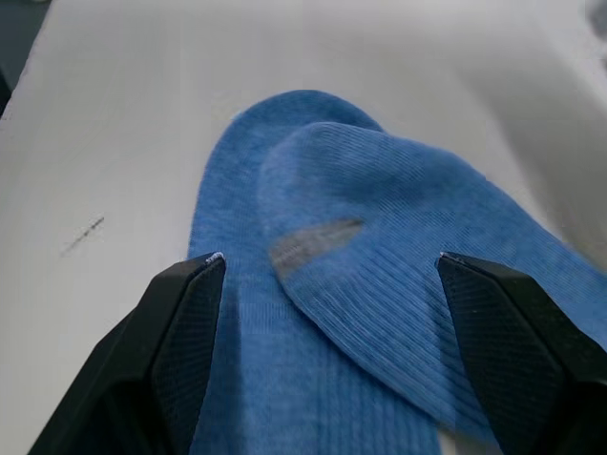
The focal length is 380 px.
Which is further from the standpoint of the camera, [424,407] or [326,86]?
[326,86]

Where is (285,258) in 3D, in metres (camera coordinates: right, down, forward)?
(-0.005, 0.009, 0.113)

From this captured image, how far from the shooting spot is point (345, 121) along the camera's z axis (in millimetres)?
151

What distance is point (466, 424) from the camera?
0.09 m

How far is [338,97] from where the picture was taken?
6.16 inches

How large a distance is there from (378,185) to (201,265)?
0.07m

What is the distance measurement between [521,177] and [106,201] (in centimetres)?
16.4

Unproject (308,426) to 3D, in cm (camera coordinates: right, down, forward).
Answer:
(0.1, 5.0, 9.3)

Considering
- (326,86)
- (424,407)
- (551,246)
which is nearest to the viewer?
(424,407)

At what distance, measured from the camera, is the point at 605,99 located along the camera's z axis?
189mm

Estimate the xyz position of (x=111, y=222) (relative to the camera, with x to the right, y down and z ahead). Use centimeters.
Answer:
(-6.7, -0.2, 12.8)

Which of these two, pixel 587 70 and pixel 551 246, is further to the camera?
pixel 587 70

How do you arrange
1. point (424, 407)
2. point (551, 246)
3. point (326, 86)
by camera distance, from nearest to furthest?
point (424, 407), point (551, 246), point (326, 86)

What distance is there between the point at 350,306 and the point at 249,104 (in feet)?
0.34

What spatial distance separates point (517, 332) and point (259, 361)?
0.06 metres

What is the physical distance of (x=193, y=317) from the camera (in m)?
0.07

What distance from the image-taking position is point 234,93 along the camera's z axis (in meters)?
0.17

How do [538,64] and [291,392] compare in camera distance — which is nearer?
[291,392]

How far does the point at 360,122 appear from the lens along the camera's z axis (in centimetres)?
15.2

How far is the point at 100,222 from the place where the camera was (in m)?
0.13

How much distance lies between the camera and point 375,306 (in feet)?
0.34

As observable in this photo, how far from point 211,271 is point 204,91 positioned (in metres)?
0.10

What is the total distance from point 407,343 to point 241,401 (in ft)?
0.15
